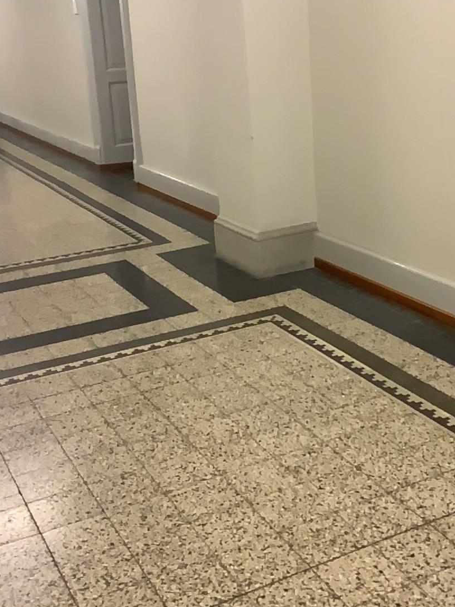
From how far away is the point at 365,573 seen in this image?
2456 mm

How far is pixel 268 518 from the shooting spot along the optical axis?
9.05 feet

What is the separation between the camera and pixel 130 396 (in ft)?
12.1

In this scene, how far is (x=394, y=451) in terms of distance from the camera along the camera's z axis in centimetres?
308

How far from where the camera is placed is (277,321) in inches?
173

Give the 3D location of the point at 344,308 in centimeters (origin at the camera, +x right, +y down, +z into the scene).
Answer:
(59, 2, 446)

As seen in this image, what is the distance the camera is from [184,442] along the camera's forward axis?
328 centimetres

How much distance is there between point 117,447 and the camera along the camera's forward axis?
3.28 metres

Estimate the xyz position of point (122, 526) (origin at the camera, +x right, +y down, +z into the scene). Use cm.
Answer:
(-32, 67, 278)

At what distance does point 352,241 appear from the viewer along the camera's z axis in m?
4.88

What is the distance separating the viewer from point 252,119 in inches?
189

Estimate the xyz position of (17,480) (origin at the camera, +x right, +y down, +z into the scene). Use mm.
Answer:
(-702, 589, 3092)
